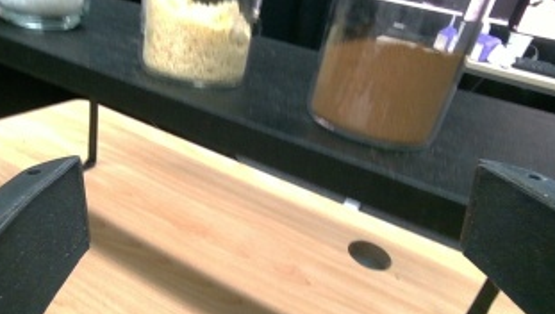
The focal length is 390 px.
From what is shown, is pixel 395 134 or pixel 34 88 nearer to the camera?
pixel 395 134

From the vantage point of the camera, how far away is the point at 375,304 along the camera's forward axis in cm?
39.4

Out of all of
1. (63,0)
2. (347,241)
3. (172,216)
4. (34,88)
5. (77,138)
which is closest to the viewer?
(63,0)

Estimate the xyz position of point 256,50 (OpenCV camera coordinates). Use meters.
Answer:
(-0.017, -0.080, 0.290)

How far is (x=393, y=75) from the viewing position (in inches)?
5.87

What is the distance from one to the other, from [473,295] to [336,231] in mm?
156

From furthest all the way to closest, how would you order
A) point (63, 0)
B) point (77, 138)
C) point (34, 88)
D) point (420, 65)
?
point (34, 88) > point (77, 138) > point (63, 0) > point (420, 65)

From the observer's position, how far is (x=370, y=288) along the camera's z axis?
412mm

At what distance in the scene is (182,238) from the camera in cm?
41.0

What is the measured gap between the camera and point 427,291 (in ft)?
1.41

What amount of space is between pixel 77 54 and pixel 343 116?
141 millimetres

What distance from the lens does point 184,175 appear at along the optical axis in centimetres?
51.9

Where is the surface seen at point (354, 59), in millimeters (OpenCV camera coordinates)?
(29, -38, 153)

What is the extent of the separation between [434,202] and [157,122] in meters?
0.12

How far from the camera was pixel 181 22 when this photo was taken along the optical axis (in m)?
0.17

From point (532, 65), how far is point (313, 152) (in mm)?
1599

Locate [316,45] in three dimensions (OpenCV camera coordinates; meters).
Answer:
(0.206, -0.600, 2.091)

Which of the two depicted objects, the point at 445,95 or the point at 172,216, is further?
the point at 172,216

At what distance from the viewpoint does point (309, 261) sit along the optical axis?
426 mm

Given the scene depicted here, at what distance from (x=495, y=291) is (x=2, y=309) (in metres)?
0.37

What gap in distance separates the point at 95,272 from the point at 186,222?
0.12 meters

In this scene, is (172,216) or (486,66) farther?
(486,66)

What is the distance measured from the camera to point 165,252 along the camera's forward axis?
384mm
